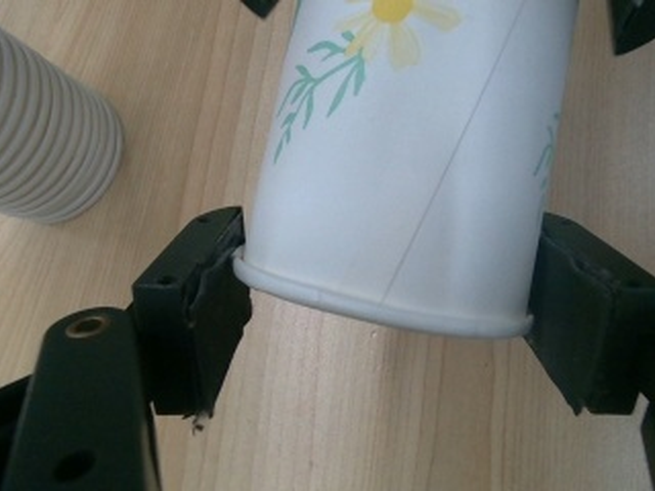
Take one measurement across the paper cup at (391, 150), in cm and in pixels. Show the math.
True span ≈ 4.6 cm
Edge pixels: (270, 133), (548, 173)
Apparent span = √((548 - 270)² + (173 - 133)²) = 281 px
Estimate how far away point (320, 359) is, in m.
0.177
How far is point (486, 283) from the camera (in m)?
0.066
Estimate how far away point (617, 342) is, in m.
0.067
